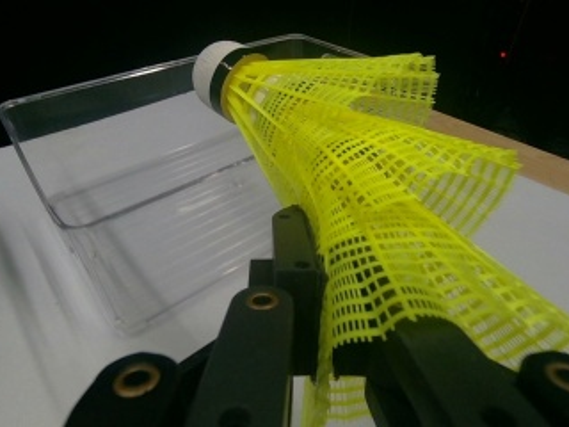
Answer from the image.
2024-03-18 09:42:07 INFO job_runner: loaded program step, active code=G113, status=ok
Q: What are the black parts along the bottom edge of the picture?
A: They are parts of the gripper.
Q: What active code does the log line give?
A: The active code is G113.
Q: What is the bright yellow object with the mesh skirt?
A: It is a badminton shuttlecock.
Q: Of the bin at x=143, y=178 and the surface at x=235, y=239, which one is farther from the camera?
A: bin at x=143, y=178
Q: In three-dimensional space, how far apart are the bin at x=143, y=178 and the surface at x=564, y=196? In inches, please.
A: 13.1
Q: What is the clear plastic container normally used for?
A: Holding or storing small items.
